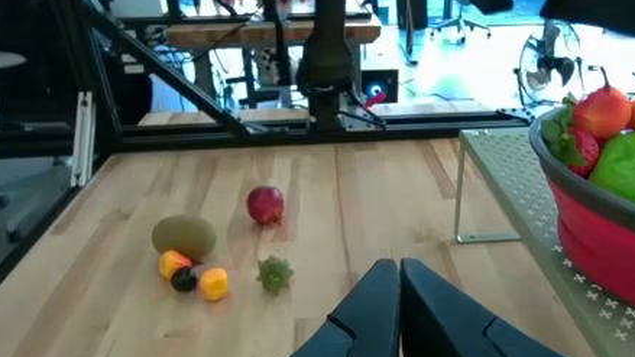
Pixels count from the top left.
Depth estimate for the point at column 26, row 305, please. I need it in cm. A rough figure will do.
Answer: 49 cm
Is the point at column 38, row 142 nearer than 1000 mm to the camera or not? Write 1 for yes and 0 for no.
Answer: 1
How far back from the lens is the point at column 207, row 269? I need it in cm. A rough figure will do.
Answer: 53 cm
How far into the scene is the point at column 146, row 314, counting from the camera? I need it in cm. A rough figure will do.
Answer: 47 cm
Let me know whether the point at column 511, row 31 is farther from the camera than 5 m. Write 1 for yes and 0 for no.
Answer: 0
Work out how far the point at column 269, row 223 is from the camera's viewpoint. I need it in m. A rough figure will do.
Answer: 0.60 m
